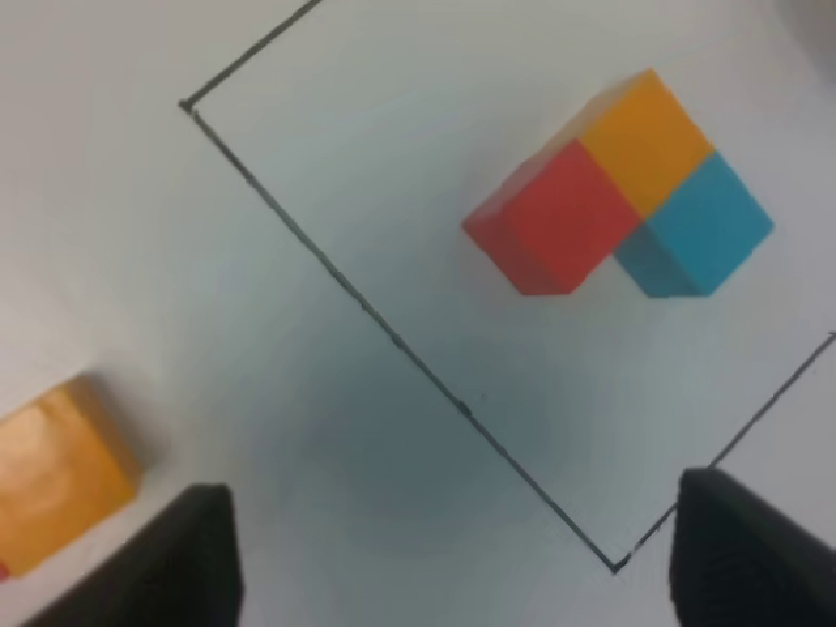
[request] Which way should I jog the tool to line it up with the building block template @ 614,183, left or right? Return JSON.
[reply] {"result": "right"}
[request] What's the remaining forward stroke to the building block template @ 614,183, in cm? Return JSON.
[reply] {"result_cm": 17.0}
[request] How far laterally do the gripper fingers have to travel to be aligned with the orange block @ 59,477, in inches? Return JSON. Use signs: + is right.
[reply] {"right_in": -4.2}
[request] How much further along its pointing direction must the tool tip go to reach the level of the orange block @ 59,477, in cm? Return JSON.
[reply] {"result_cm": 9.7}
